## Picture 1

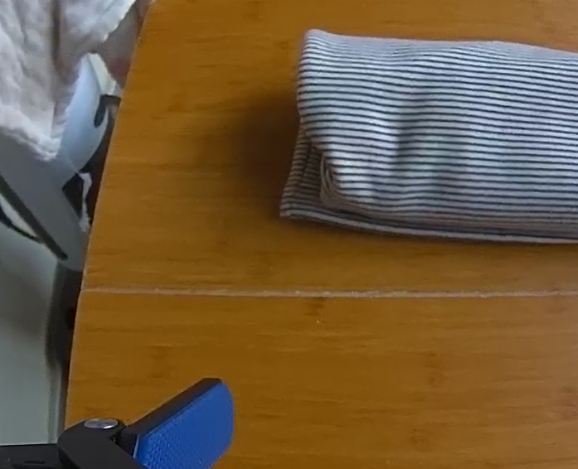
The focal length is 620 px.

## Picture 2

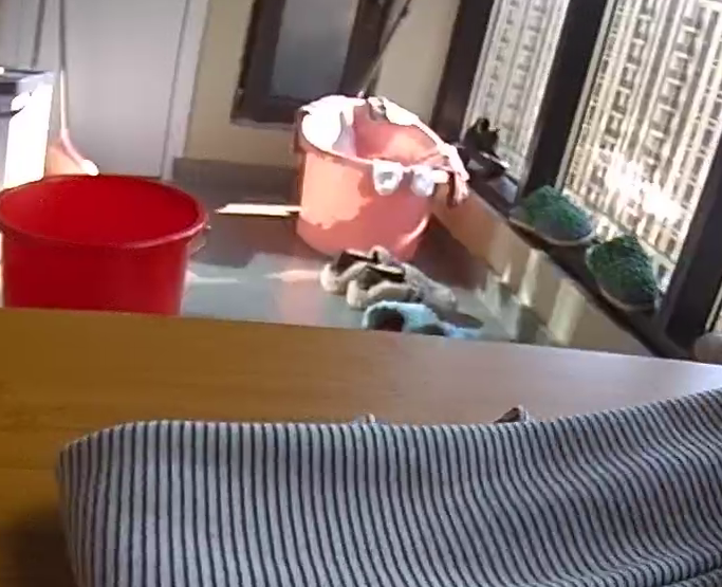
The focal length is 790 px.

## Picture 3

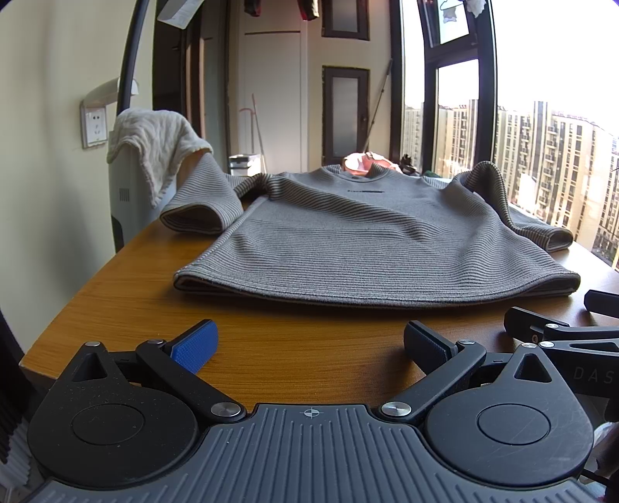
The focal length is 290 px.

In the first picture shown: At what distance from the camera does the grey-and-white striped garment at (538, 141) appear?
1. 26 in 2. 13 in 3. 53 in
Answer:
2
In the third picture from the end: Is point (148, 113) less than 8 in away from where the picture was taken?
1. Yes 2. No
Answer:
2
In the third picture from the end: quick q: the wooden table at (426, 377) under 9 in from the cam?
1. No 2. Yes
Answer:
1
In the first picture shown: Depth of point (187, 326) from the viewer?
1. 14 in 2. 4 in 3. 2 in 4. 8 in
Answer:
1
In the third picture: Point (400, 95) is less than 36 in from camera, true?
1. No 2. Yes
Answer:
1
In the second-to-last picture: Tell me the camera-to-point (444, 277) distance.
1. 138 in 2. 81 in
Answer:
2
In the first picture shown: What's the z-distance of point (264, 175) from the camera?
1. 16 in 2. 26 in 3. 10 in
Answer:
1
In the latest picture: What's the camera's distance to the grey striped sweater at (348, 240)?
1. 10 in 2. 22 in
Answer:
1
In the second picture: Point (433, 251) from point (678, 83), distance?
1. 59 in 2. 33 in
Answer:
2
